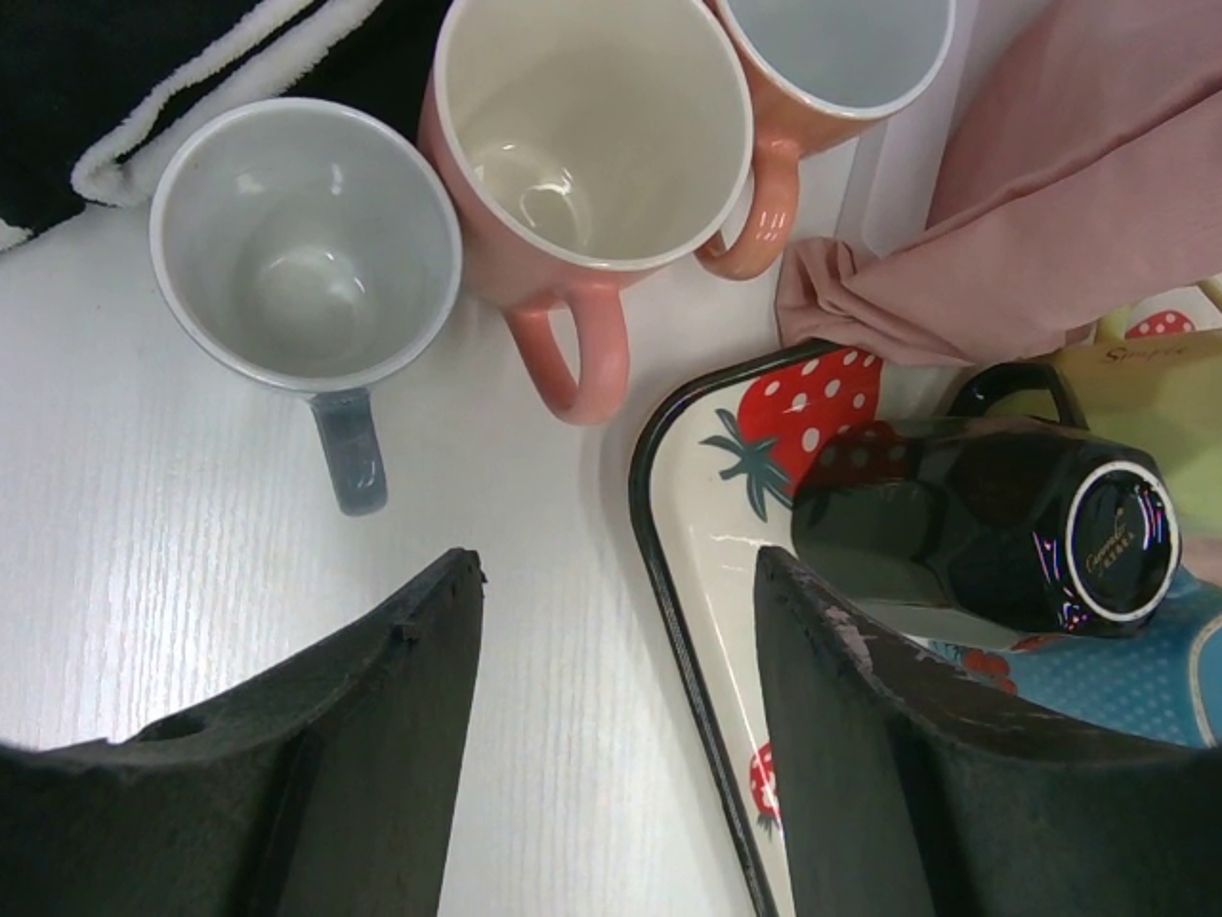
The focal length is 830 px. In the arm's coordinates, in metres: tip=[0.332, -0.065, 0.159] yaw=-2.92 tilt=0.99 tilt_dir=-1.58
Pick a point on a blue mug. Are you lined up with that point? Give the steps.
Blue mug: pixel (1188, 686)
Spot straight below the gripper: (480, 543)
Offset right in the image ~ 0.207 m
Offset up in the image ~ -0.047 m
Image right, in the arm's axes = (cos(yaw), sin(yaw)) = (cos(-2.92), sin(-2.92)) = (-0.976, -0.220)
Image up, in the arm's axes = (-sin(yaw), cos(yaw)) = (0.220, -0.976)
Move = offset right * image right + offset up * image up = 0.207 * (-0.976, -0.220) + (-0.047) * (0.220, -0.976) = (-0.212, 0.000) m
Target = tip + move = (0.332, -0.065) + (-0.212, 0.000) = (0.120, -0.065) m
Distance to move = sqrt((-0.212)**2 + 0.000**2) = 0.212 m
Lined up (within 0.02 m)? 0.212 >= 0.02, so no
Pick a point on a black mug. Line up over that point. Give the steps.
Black mug: pixel (986, 524)
Spot straight below the gripper: (480, 543)
Offset right in the image ~ 0.133 m
Offset up in the image ~ 0.006 m
Image right, in the arm's axes = (cos(yaw), sin(yaw)) = (cos(-2.92), sin(-2.92)) = (-0.976, -0.220)
Image up, in the arm's axes = (-sin(yaw), cos(yaw)) = (0.220, -0.976)
Move = offset right * image right + offset up * image up = 0.133 * (-0.976, -0.220) + 0.006 * (0.220, -0.976) = (-0.128, -0.035) m
Target = tip + move = (0.332, -0.065) + (-0.128, -0.035) = (0.204, -0.100) m
Distance to move = sqrt((-0.128)**2 + (-0.035)**2) = 0.133 m
Lined up to begin with (within 0.02 m)? 0.133 >= 0.02, so no
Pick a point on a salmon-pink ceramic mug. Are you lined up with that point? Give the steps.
Salmon-pink ceramic mug: pixel (587, 115)
Spot straight below the gripper: (480, 543)
Offset right in the image ~ 0.024 m
Offset up in the image ~ 0.136 m
Image right, in the arm's axes = (cos(yaw), sin(yaw)) = (cos(-2.92), sin(-2.92)) = (-0.976, -0.220)
Image up, in the arm's axes = (-sin(yaw), cos(yaw)) = (0.220, -0.976)
Move = offset right * image right + offset up * image up = 0.024 * (-0.976, -0.220) + 0.136 * (0.220, -0.976) = (0.006, -0.138) m
Target = tip + move = (0.332, -0.065) + (0.006, -0.138) = (0.338, -0.203) m
Distance to move = sqrt(0.006**2 + (-0.138)**2) = 0.138 m
Lined up (within 0.02 m)? 0.138 >= 0.02, so no
